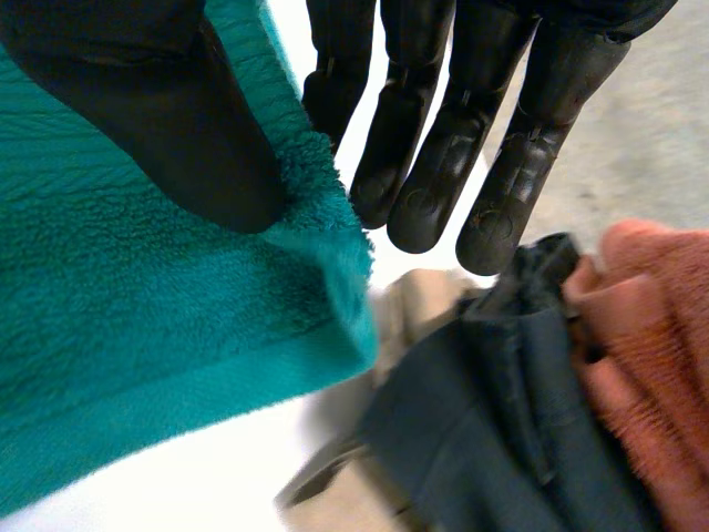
- pixel 628,160 depth (inches): 22.7
- pixel 413,261 distance from lens (inches): 12.1
- point-to-point distance pixel 628,160–pixel 295,39 (inches): 20.4
